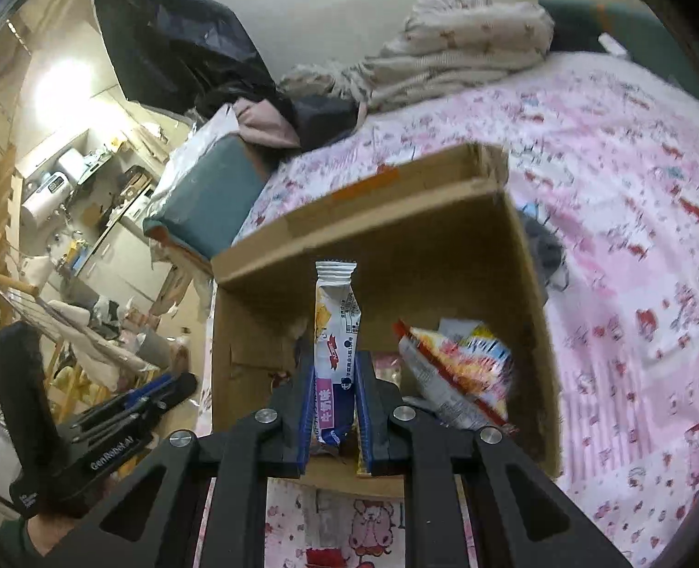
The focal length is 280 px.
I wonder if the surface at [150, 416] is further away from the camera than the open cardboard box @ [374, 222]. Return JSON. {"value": false}
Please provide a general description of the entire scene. A black gripper holds a slim, colourful packet in front of an open cardboard box that contains other packaged items. The box rests on a pink and white patterned fabric, with bundled bedding and a dark plastic bag behind it. A cluttered area with white cabinets and assorted objects is visible at the left.
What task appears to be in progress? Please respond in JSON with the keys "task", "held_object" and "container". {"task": "moving a packaged item into or out of a box", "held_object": "slim packet with a white, orange and purple wrapper", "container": "open cardboard box"}
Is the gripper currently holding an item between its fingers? Yes, it is.
